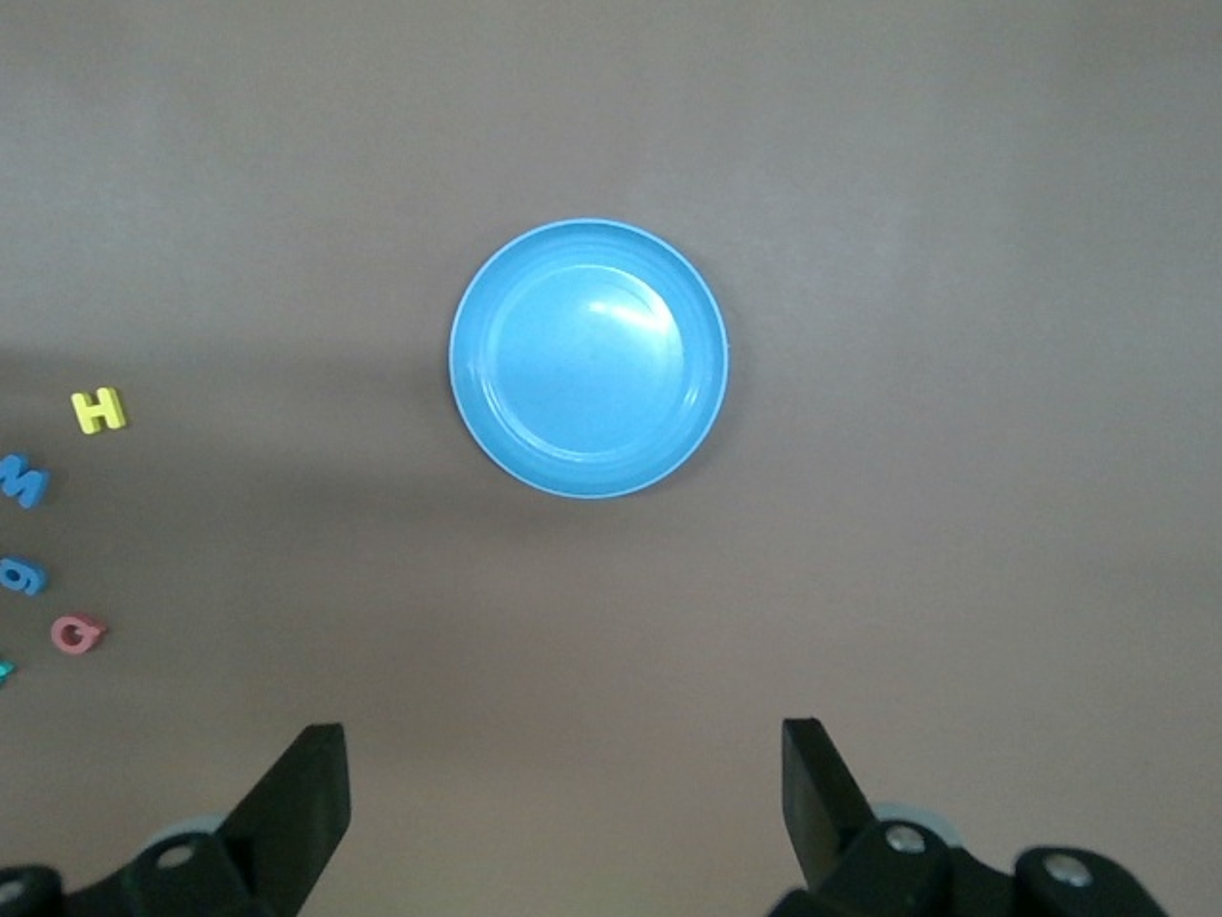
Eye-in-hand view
Prompt: Give your best guess for how wide the blue plate is.
Response: about 7.9 inches

